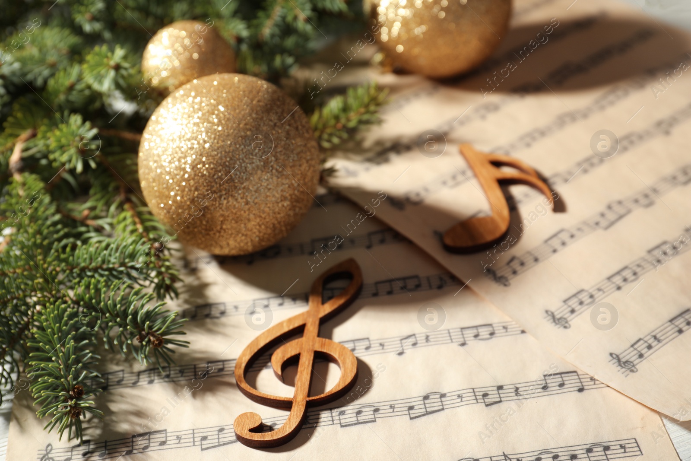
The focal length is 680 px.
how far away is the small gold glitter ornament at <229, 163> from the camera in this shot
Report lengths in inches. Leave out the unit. 8.7
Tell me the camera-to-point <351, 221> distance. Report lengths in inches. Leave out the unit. 10.7
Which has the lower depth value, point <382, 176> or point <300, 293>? point <300, 293>
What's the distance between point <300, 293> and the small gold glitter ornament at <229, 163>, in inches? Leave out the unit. 2.2
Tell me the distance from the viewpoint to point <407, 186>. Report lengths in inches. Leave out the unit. 11.1
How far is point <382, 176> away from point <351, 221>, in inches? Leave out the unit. 1.1
